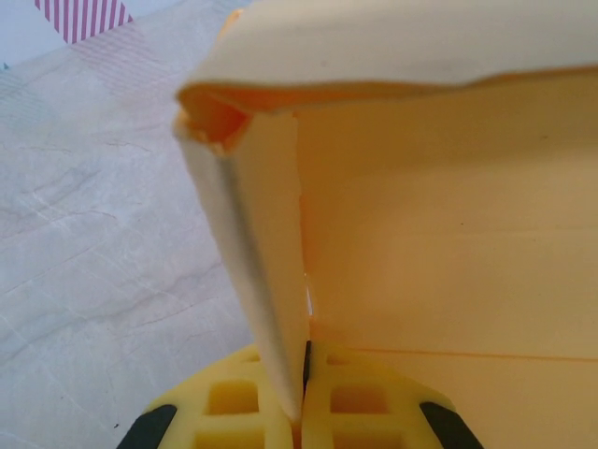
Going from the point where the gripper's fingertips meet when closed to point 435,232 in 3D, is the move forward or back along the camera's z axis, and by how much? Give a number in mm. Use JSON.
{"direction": "forward", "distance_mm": 18}

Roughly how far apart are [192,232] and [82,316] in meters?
0.07

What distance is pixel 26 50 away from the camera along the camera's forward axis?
1.395ft

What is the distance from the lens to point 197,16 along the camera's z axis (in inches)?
13.87

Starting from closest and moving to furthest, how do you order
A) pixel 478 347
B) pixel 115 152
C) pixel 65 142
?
1. pixel 478 347
2. pixel 115 152
3. pixel 65 142

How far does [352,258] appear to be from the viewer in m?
0.11

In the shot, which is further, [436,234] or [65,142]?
[65,142]

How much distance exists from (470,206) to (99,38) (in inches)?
17.53

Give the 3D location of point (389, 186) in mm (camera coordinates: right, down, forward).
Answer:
(28, -11, 108)

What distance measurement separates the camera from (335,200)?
110mm

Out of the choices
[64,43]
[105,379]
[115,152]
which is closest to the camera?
[105,379]

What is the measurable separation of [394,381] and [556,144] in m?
0.08

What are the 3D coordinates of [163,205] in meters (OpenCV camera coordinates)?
(-0.077, -0.012, 0.215)

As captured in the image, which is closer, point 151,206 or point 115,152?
point 151,206

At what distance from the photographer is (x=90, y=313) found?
18.7cm

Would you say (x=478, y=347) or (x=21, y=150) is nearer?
(x=478, y=347)

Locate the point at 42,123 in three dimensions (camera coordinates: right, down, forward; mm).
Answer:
(-228, -93, 329)

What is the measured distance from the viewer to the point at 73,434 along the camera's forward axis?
0.15 meters

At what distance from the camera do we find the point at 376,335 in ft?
0.40

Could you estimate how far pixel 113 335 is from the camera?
175mm

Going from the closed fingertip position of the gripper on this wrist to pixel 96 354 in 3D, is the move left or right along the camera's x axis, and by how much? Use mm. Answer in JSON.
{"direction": "left", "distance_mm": 94}

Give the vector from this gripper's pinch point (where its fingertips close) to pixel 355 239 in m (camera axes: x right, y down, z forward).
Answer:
(0.018, -0.031, 0.019)

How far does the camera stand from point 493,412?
11.4 centimetres

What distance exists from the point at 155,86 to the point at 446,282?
0.28 m

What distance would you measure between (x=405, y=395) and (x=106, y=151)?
0.890 ft

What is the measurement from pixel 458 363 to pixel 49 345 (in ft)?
0.62

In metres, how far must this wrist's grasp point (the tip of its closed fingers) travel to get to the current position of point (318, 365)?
0.02
